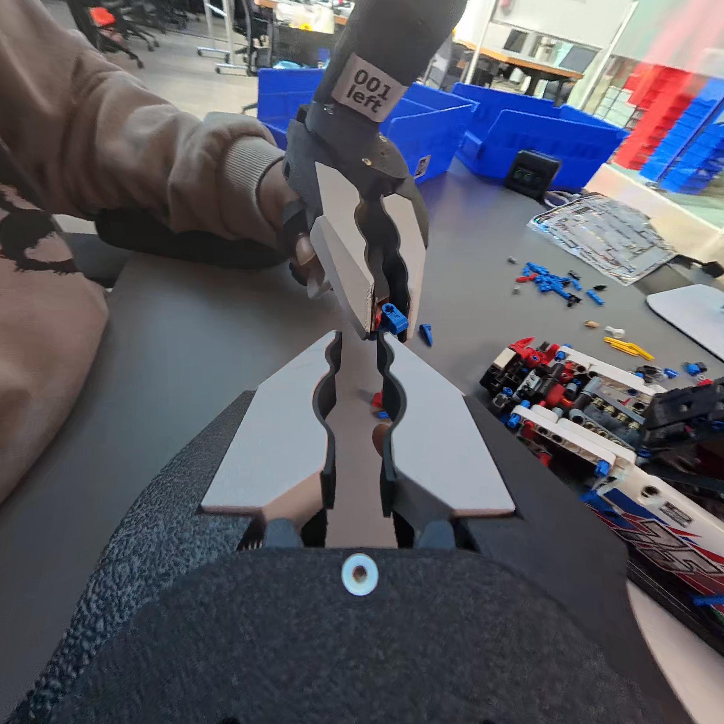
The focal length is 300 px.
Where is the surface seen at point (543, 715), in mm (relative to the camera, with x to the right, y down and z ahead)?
(22, 43, 37)

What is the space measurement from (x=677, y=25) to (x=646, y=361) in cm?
549.4

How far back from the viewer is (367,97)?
0.190 m

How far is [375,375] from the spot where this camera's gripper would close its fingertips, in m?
0.085

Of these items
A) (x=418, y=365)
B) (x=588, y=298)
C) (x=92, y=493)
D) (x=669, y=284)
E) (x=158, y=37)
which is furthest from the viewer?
(x=158, y=37)

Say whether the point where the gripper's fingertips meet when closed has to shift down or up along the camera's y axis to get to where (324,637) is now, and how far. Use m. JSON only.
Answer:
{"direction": "down", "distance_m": 0.053}

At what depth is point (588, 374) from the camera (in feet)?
0.724

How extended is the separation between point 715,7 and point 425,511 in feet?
18.599

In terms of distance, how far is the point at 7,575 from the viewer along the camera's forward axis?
131 mm

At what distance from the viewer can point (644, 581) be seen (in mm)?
163

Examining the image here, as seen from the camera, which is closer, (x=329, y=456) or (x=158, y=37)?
(x=329, y=456)

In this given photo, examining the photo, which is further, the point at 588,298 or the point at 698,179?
the point at 698,179

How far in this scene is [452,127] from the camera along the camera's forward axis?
0.472m

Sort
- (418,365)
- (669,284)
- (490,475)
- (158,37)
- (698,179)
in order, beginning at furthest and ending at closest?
(158,37) > (698,179) > (669,284) > (418,365) > (490,475)

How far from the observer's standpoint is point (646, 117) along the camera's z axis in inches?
144.13

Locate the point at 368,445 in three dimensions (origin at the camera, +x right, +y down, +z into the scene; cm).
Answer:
(0.4, 5.4, 19.6)

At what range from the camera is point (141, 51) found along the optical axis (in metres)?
3.461

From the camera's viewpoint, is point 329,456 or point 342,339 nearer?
point 329,456

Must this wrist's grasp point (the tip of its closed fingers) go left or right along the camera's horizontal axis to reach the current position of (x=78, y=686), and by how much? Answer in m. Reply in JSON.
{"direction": "left", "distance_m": 0.038}

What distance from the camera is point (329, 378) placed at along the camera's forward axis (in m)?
0.102

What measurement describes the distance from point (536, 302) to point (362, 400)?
0.797ft

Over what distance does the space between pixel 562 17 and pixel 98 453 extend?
135.76 inches

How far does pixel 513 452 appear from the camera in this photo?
0.076 meters

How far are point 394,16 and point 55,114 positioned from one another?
0.828 ft

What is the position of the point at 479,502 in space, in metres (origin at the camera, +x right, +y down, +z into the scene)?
(0.025, 0.030, 0.064)

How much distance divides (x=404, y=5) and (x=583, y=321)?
30.9cm

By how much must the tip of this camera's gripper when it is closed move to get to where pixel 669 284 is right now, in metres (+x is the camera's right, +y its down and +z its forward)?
(0.417, -0.091, 0.260)
